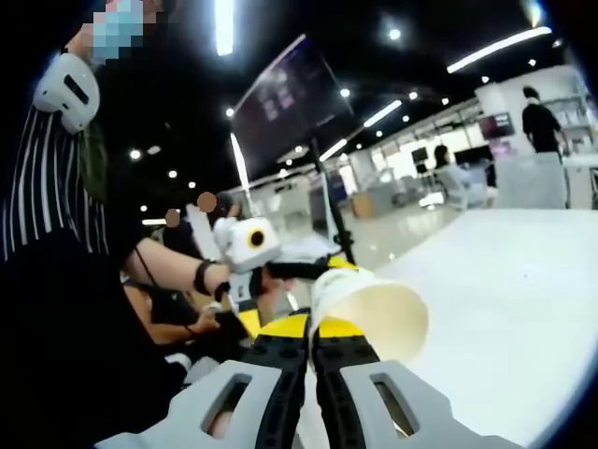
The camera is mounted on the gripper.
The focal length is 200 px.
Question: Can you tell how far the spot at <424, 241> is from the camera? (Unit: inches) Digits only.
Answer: 30.3

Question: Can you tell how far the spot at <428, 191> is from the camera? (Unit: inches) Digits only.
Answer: 169.3

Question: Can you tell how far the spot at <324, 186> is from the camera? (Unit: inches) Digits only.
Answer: 23.6

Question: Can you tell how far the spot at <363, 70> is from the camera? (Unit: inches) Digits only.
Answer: 92.3

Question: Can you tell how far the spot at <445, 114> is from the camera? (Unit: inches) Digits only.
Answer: 145.3

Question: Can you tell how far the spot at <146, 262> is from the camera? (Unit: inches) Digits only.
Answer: 12.0

